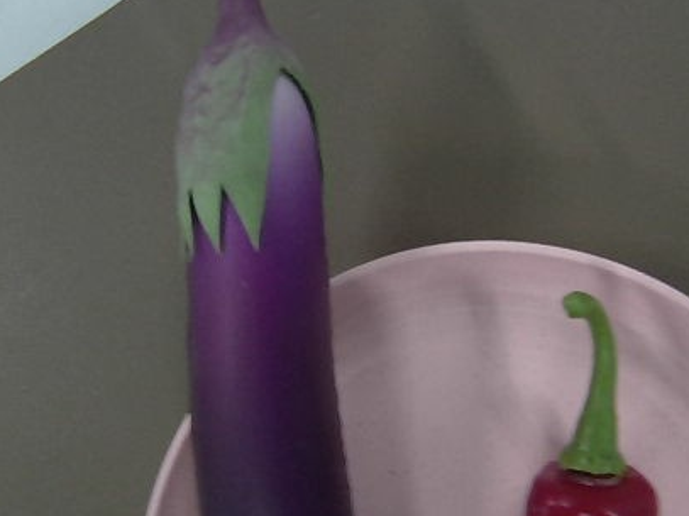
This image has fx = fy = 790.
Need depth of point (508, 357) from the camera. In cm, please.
23.9cm
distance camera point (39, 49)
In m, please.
0.288m
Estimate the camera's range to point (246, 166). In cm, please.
17.2cm
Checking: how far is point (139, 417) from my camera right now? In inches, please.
10.4in
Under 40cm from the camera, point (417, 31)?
yes
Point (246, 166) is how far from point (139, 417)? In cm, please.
12.6cm
